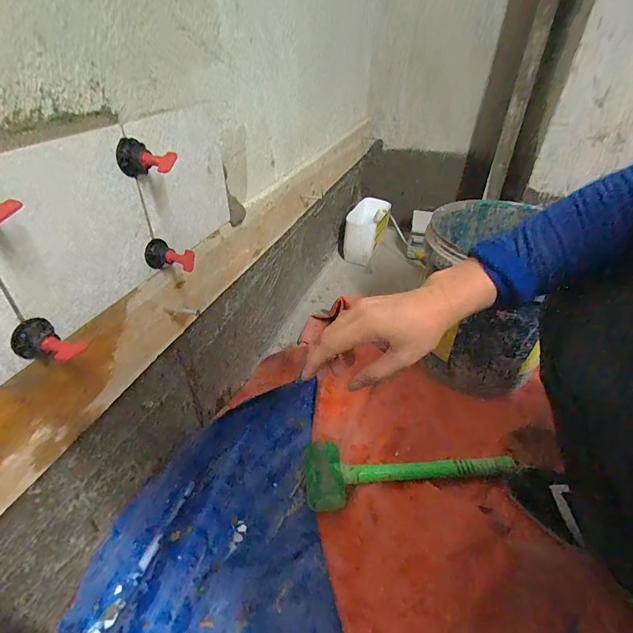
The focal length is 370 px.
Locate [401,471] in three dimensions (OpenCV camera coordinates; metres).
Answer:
(0.143, 0.259, 0.624)

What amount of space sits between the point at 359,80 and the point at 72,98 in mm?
938

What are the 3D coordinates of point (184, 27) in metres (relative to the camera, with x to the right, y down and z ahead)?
(-0.145, -0.316, 0.408)

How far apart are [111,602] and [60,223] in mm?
490

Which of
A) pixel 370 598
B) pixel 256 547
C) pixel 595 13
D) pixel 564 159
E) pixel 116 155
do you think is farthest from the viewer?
pixel 564 159

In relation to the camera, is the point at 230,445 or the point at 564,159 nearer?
the point at 230,445

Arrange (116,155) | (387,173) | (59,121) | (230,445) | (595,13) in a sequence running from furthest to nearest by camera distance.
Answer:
(387,173) → (595,13) → (230,445) → (116,155) → (59,121)

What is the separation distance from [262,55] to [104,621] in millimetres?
821

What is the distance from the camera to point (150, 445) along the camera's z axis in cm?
52.2

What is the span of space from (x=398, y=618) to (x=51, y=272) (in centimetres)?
55.0

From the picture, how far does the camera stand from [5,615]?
1.177 ft

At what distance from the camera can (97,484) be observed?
0.44 meters

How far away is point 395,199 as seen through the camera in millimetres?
1676

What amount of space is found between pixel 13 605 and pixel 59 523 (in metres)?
0.07

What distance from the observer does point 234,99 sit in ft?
1.74

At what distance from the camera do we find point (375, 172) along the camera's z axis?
1459mm

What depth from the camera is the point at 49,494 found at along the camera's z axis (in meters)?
0.38

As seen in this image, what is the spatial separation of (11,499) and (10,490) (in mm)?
11

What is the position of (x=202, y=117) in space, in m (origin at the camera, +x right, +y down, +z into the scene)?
(-0.138, -0.242, 0.451)

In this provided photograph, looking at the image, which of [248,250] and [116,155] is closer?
[116,155]

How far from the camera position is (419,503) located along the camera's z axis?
59.3cm

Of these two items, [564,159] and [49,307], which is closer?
[49,307]

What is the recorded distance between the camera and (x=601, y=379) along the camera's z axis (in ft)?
1.47
